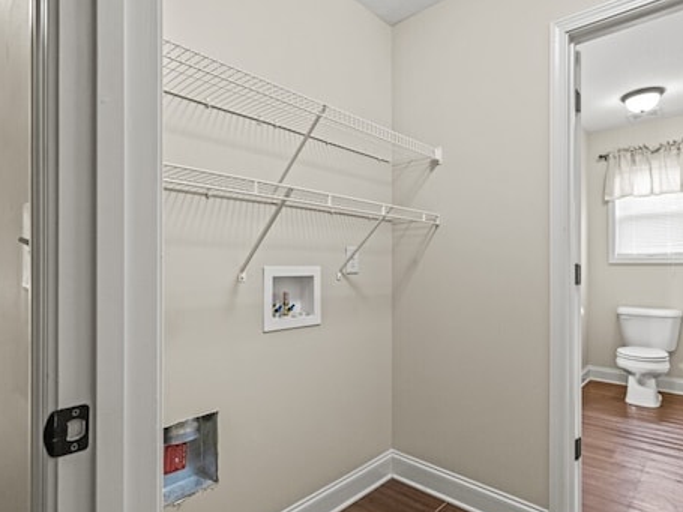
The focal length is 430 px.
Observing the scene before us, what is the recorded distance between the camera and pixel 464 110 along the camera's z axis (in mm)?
2033

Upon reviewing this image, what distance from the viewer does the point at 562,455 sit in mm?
1627

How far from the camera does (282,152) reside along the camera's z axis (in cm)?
183

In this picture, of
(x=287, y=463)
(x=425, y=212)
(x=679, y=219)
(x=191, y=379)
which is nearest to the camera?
(x=191, y=379)

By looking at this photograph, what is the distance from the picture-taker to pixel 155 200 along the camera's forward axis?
0.69 meters

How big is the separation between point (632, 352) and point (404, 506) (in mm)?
2577

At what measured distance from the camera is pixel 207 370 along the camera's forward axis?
1.56 metres

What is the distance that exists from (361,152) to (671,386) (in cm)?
366

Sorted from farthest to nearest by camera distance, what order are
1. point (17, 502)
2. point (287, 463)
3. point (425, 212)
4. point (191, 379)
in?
point (425, 212), point (287, 463), point (191, 379), point (17, 502)

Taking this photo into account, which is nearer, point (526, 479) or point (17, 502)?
point (17, 502)

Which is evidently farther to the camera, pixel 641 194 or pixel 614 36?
pixel 641 194

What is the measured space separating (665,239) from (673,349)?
3.28ft

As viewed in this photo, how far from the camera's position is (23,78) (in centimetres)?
78

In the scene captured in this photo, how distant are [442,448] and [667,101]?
3.40 metres

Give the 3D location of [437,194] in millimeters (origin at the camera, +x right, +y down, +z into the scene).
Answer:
(491, -308, 2130)

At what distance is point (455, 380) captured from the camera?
2.03 metres

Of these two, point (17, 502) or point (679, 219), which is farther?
point (679, 219)

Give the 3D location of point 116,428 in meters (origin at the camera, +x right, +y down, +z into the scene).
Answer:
(-0.32, 0.25, 0.63)

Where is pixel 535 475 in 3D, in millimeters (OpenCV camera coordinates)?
(825, 931, 1717)

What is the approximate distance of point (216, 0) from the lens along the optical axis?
5.37 feet

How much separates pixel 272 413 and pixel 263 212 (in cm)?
82

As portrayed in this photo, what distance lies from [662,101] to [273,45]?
11.0 ft

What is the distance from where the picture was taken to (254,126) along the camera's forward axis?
174cm
